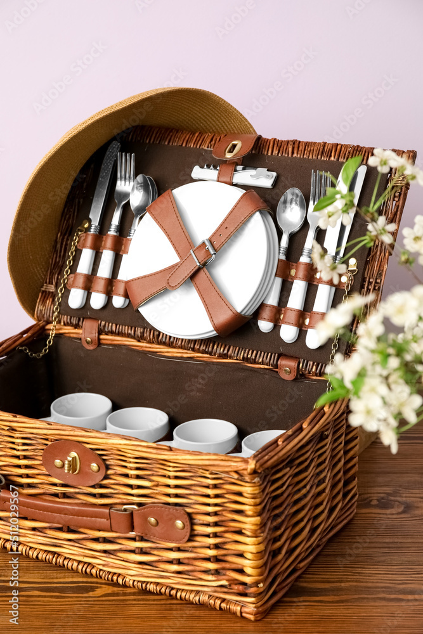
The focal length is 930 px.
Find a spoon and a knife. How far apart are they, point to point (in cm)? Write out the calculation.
Spoon: at (287, 227), depth ≈ 103.0 cm
Knife: at (335, 252), depth ≈ 99.0 cm
Gap across the image ≈ 5.6 cm
Depth gap = 103.0 - 99.0 = 4.0 cm
Straight-line distance = √(gap across the image² + depth gap²) = √(5.6² + 4.0²) = 6.9 cm
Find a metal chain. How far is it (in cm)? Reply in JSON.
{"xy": [59, 295], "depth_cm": 113.3}
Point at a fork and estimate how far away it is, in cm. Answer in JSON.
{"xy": [306, 252], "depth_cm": 101.5}
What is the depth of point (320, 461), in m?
0.905
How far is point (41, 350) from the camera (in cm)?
113.4
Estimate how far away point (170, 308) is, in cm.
105.7
